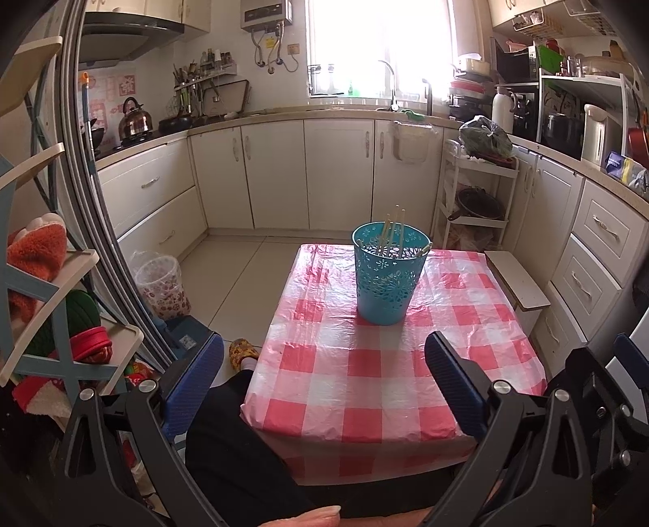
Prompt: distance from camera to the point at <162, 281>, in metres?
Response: About 0.870 m.

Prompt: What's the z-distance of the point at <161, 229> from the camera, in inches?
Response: About 45.8 in.

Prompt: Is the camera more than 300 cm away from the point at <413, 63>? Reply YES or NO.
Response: NO.

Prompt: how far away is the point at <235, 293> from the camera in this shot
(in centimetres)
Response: About 118.8 cm.

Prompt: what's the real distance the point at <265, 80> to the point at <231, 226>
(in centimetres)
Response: About 113.6 cm.

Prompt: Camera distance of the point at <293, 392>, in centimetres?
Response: About 33.9 cm.

